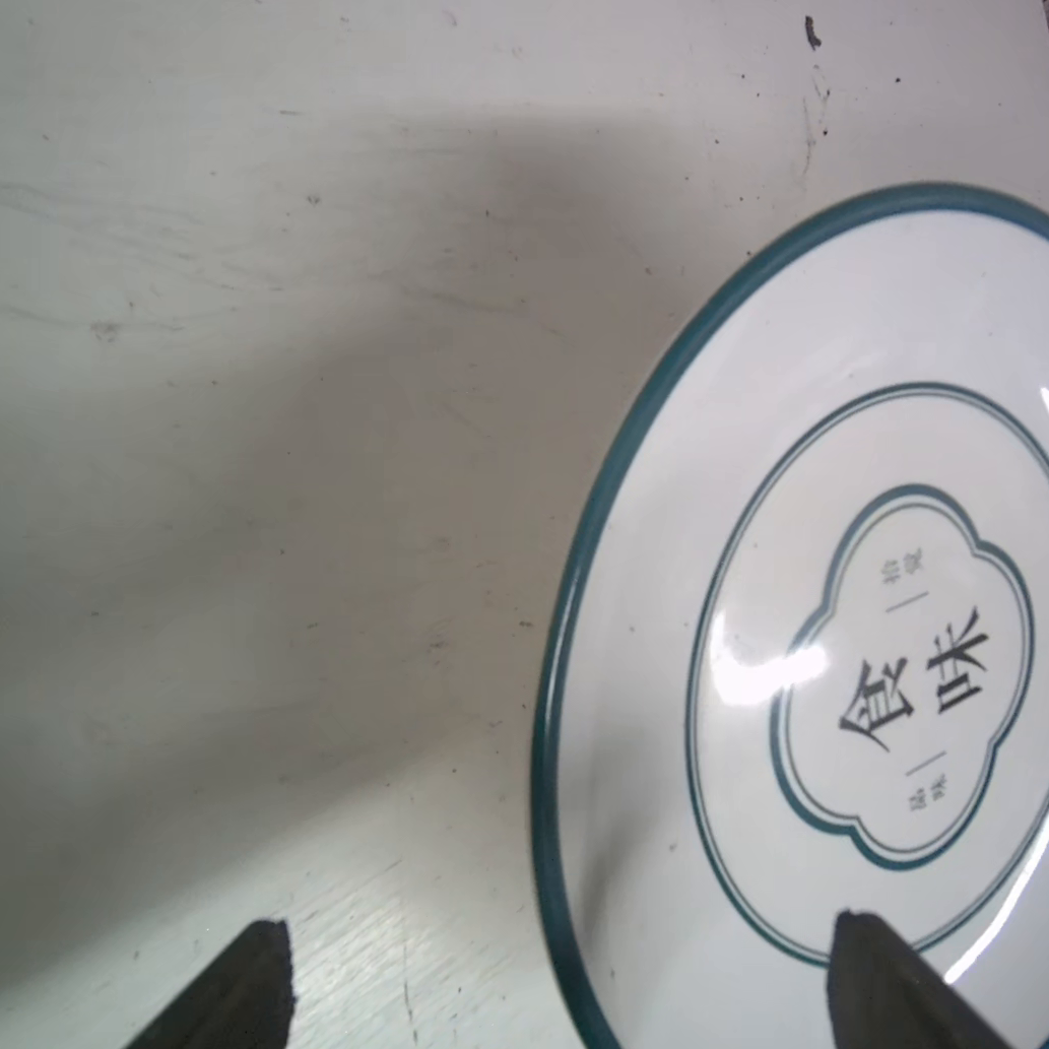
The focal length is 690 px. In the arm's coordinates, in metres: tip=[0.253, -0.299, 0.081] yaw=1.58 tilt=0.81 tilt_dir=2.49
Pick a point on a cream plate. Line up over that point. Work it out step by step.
Cream plate: pixel (866, 704)
Spot straight below the gripper: (553, 958)
Error right in the image ≈ 0.067 m
Error up in the image ≈ 0.031 m
Image right, in the arm's axes = (cos(yaw), sin(yaw)) = (cos(1.58), sin(1.58)) = (-0.009, 1.000)
Image up, in the arm's axes = (-sin(yaw), cos(yaw)) = (-1.000, -0.009)
Move = error right · image right + error up · image up = 0.067 · (-0.009, 1.000) + 0.031 · (-1.000, -0.009) = (-0.032, 0.067) m
Target = tip + move = (0.253, -0.299) + (-0.032, 0.067) = (0.221, -0.232) m
Distance to move = √((-0.032)² + 0.067²) = 0.074 m
Lined up already (within 0.02 m)? 0.074 ≥ 0.02, so no
